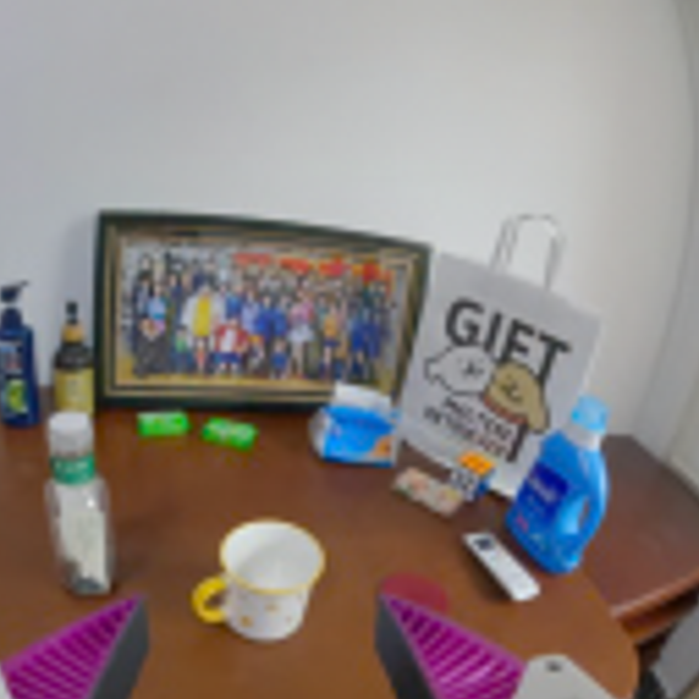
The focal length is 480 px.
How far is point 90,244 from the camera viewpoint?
75.2 centimetres

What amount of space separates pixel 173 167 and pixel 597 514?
33.47 inches

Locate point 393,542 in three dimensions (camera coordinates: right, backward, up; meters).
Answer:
(0.065, -0.605, -0.252)

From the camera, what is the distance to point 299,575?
434 mm

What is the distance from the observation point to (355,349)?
3.003 feet

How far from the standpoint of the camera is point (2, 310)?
59.4cm

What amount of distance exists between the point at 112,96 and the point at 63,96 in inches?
3.56

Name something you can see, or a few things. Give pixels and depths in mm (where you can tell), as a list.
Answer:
- yellow handle [206,602]
- clear plastic water bottle [79,514]
- blue spray bottle [564,487]: 588 mm

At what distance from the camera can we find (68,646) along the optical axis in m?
0.090

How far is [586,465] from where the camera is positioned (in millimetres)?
565

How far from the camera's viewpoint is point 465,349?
776mm

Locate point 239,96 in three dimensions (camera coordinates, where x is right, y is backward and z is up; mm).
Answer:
(-174, -761, 462)

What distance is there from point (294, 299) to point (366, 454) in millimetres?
299

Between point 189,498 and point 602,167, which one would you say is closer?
point 189,498

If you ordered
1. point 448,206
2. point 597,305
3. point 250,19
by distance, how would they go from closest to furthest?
point 250,19, point 448,206, point 597,305

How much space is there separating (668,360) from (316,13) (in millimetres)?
1421

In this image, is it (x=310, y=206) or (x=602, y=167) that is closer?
(x=310, y=206)

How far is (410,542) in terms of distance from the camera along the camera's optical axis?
1.999 feet
